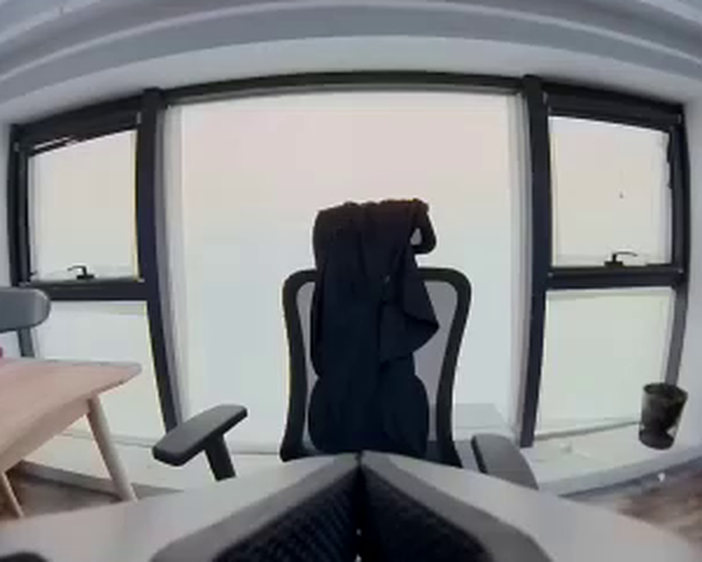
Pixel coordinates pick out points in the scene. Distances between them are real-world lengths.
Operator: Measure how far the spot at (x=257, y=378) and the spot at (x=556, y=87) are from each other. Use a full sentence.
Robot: The Euclidean distance from the spot at (x=257, y=378) to the spot at (x=556, y=87) measures 6.2 ft.
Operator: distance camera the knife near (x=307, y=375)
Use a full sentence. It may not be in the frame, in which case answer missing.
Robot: missing
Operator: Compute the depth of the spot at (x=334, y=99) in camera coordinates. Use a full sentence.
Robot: Measured from the camera, the spot at (x=334, y=99) is 4.7 ft away.
